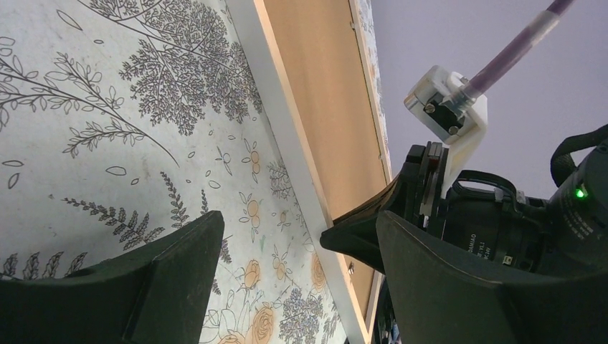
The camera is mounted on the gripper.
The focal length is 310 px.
**Need depth of the surface at (558, 224) from the camera.**
Looks like 174 millimetres.

**Does the surface at (112, 276) lie beyond 30 millimetres of the camera? Return a boolean.**
true

**How far back from the lens is the surface at (452, 85)?**
The surface at (452, 85) sits about 177 millimetres away.

**I want the one farther from the camera, the surface at (384, 90) or the surface at (569, 243).**
The surface at (384, 90) sits farther back.

